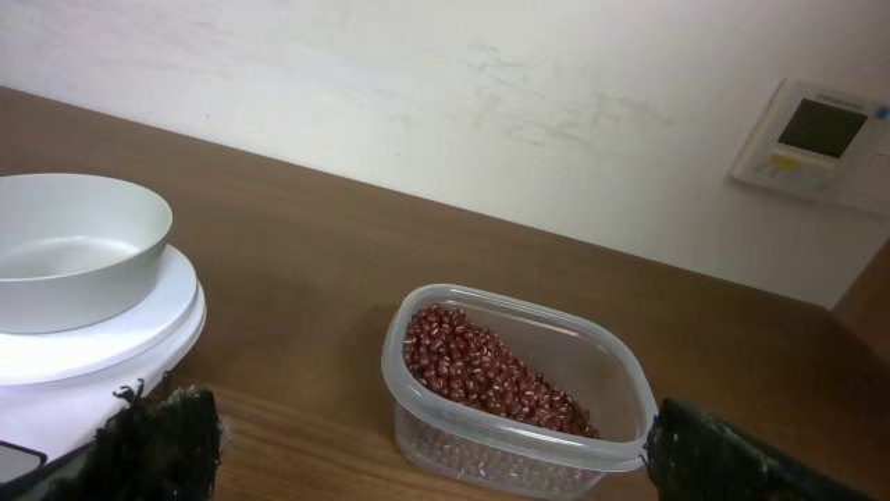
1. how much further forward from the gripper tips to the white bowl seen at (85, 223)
Approx. 21.3 cm.
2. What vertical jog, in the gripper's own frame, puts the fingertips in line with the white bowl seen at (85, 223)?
Down 4.0 cm.
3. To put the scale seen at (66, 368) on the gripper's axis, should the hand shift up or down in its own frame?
Down.
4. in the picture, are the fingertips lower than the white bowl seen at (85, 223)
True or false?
True.
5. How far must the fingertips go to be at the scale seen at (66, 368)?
roughly 24.3 cm
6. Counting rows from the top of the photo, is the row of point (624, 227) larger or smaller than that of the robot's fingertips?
Smaller.
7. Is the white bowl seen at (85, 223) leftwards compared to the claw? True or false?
true
